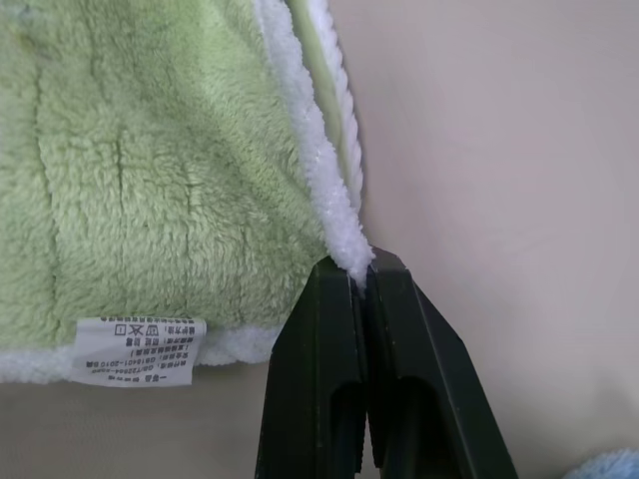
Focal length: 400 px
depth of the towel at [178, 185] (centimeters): 8.8
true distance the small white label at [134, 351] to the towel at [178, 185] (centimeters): 3.7
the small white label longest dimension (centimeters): 2.4
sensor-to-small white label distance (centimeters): 8.0
